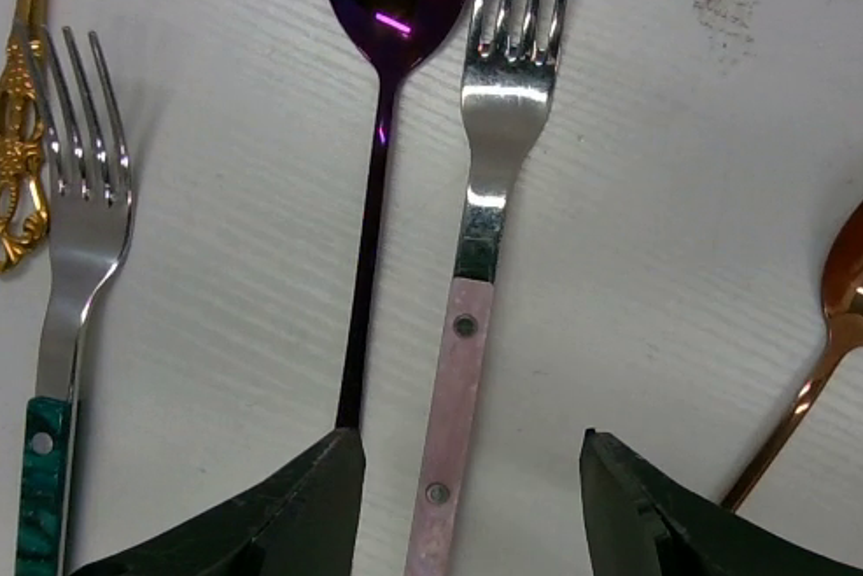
Does moving the pink-handled fork at (459,372) a short way to the left in the image take it farther from the teal-handled fork at (63,282)?

No.

Imagine looking back at the camera from the far side of the scene. Would the pink-handled fork at (459,372) be on your right or left compared to the teal-handled fork at (63,282)?

Left.

In a top-to-bottom list of what's in the photo, would the pink-handled fork at (459,372) be placed after the teal-handled fork at (63,282)?

Yes.

Measuring in pixels up from the bottom edge of the photo, is the teal-handled fork at (63,282) at a greater height than the pink-handled fork at (459,372)?

Yes.

